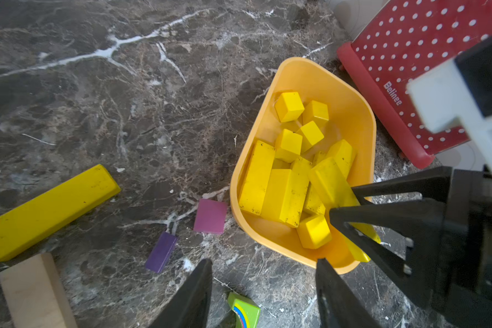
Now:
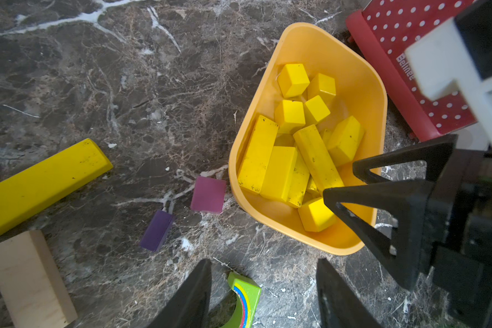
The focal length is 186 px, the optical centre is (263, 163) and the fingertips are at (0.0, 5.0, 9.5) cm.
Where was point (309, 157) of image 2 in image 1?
[305, 178]
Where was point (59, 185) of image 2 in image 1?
[71, 208]
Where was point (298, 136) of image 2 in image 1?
[294, 159]
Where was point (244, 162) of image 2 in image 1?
[244, 186]
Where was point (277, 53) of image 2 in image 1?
[274, 83]
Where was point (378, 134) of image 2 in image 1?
[369, 156]
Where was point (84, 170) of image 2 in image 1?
[94, 195]
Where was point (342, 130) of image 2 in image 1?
[335, 152]
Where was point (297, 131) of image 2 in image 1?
[294, 155]
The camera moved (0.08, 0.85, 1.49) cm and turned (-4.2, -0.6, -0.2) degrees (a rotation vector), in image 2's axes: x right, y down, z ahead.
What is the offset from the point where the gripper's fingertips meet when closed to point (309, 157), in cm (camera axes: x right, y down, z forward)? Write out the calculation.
In image 1: (305, 178)
Lens distortion: small
Corrected for the turn = (305, 178) rotated by (4.2, 0.6, 0.2) degrees = (307, 165)
Disparity in y = 165 - 157 = 8 px, too small to triangulate
Estimated depth ~ 23.0 cm
Right of the camera = (x - centre x) * depth / focal length = (309 - 263) * 23.0 / 186 = 5.7 cm
Down from the camera = (y - centre y) * depth / focal length = (157 - 163) * 23.0 / 186 = -0.7 cm
From the fingertips = (right, down, depth) - fingertips = (5.7, -0.7, 23.0) - (0.0, 5.0, 9.5) = (5.7, -5.7, 13.5) cm
Between the fingers? no
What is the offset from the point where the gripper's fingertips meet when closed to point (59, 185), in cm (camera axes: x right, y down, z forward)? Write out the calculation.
In image 1: (71, 208)
Lens distortion: small
Corrected for the turn = (71, 208) rotated by (4.2, 0.6, 0.2) degrees = (78, 193)
Disparity in x = 78 - 59 = 19 px
Pixels from centre = 78 - 263 = -185 px
Depth = (focal length * move right - pixels from centre * move ahead) / disparity = (186 * 0.08 - (-185) * 1.49) / 19 = (14.88 - (-275.65)) / 19 = 290.53 / 19 = 15.3 cm
Right of the camera = (x - centre x) * depth / focal length = (59 - 263) * 15.3 / 186 = -16.8 cm
Down from the camera = (y - centre y) * depth / focal length = (185 - 163) * 15.3 / 186 = 1.8 cm
From the fingertips = (right, down, depth) - fingertips = (-16.8, 1.8, 15.3) - (0.0, 5.0, 9.5) = (-16.8, -3.2, 5.8) cm
Between the fingers? no
